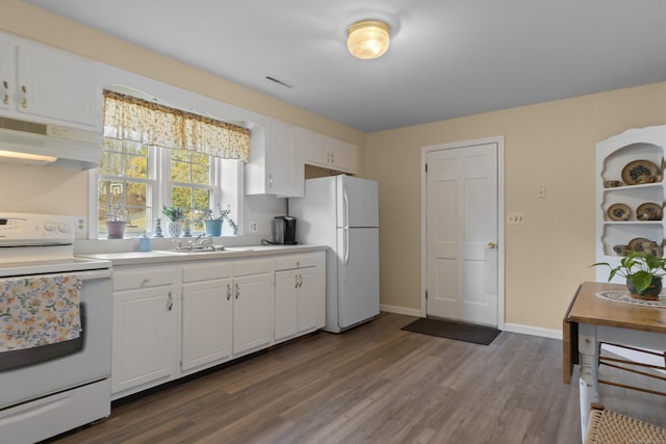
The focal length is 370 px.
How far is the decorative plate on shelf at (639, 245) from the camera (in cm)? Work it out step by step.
Opposite edges: (628, 242), (649, 243)
Actual size ~ 18.0 cm
Size in the image = sqrt((649 - 628)**2 + (243 - 242)**2) = 21 px
Depth = focal length * actual size / size in the image = 370 * 18.0 / 21 = 317.1 cm
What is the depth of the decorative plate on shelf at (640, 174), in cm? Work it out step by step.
Opposite edges: (621, 174), (659, 170)
Actual size ~ 33.3 cm
Size in the image = sqrt((659 - 621)**2 + (174 - 170)**2) = 38 px
Depth = focal length * actual size / size in the image = 370 * 33.3 / 38 = 324.2 cm
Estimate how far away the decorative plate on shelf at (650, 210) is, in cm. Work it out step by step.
Opposite edges: (635, 211), (662, 211)
Actual size ~ 23.0 cm
Size in the image = 662 - 635 = 27 px
Depth = focal length * actual size / size in the image = 370 * 23.0 / 27 = 315.2 cm
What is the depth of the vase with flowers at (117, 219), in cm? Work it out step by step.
Opposite edges: (120, 195), (116, 239)
Actual size ~ 33.2 cm
Size in the image = sqrt((120 - 116)**2 + (239 - 195)**2) = 44 px
Depth = focal length * actual size / size in the image = 370 * 33.2 / 44 = 279.2 cm
